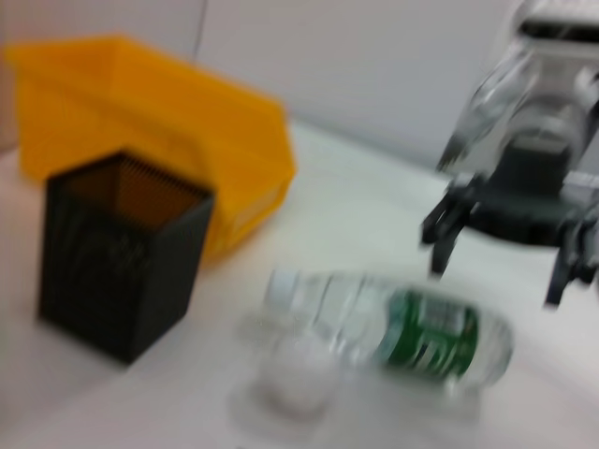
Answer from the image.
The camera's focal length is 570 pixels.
I want to know how far the spot at <138, 432> is from the spot at <431, 352>. Measure in centimetres. Leave out the unit.

19.7

which is nearer, the bottle at <402, 328> or the spot at <483, 305>

bottle at <402, 328>

Report the depth value at the spot at <455, 288>. Measure in centimetres. Leave out the unit.

55.7

I wonder if the spot at <211, 15> is further away from the camera than the spot at <431, 352>.

yes

Need to know how much deeper the spot at <288, 209> is than the spot at <138, 432>. Measure in centimetres. Leave out the unit.

28.5

The spot at <211, 15> to the bottle at <402, 328>, how far (centimetres)? Leave out the unit.

62.9

